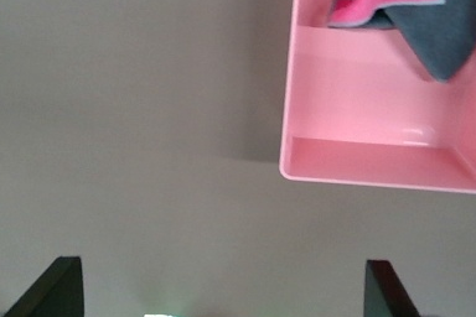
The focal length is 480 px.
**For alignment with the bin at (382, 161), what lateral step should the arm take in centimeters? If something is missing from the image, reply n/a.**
16.2 right

